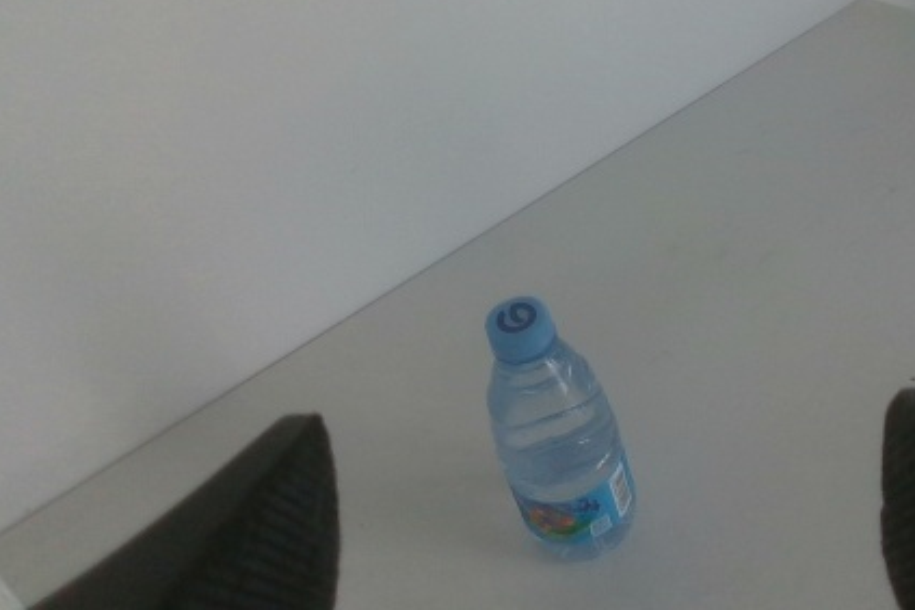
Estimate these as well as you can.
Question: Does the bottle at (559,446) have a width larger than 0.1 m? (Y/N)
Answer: N

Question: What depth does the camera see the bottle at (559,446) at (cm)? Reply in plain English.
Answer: The camera sees the bottle at (559,446) at a depth of 47.8 cm.

